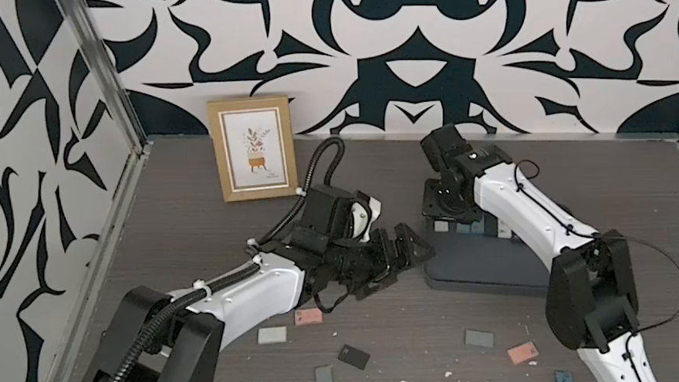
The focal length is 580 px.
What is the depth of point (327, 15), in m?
1.06
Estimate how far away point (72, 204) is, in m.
1.01
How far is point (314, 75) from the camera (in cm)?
114.2
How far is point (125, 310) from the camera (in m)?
0.50
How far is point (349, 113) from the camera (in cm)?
122.8
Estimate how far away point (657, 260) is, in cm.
64.7
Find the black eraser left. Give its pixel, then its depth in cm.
(353, 356), 93.0 cm
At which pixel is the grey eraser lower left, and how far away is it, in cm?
(323, 375), 90.1 cm
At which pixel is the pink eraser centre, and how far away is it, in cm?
(526, 351), 92.7 cm
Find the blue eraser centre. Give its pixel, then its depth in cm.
(564, 380), 89.5 cm
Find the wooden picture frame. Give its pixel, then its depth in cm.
(256, 149), 108.1 cm
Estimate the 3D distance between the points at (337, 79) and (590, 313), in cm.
68.8
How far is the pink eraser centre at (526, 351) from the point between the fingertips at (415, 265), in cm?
22.7
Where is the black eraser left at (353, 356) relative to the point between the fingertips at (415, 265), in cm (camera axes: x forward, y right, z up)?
3.1, -9.7, -14.8
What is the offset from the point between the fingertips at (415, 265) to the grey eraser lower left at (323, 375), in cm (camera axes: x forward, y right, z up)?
0.1, -14.1, -16.9
